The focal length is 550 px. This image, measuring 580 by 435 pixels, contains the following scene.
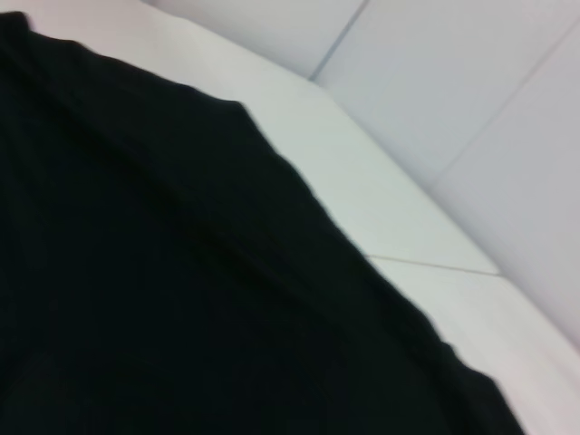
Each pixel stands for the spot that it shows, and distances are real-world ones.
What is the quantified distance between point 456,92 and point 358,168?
27.1 cm

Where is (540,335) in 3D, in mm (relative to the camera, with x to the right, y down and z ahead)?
(367, 165, 797)

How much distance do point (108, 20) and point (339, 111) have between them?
0.563 meters

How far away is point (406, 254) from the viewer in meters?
0.720

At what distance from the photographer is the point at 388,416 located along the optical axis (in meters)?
0.390

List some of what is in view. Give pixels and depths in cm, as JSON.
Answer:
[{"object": "black shirt", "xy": [163, 299], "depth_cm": 35.2}]

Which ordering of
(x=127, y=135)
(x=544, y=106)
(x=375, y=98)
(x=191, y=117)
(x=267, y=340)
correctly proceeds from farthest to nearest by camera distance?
(x=375, y=98) > (x=544, y=106) > (x=191, y=117) > (x=127, y=135) > (x=267, y=340)

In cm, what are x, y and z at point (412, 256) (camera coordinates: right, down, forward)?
(17.0, 4.7, 73.0)

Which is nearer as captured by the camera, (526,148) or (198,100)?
(198,100)

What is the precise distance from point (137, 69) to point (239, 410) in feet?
1.503

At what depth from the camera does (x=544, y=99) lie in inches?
36.51

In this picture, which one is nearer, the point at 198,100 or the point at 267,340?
the point at 267,340

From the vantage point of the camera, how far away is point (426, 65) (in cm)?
106.9

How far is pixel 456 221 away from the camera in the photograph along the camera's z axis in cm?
101.4

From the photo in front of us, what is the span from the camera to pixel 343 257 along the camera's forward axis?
563mm

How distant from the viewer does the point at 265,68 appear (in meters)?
1.063

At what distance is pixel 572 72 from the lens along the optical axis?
90.2cm

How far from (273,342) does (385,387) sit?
0.097m
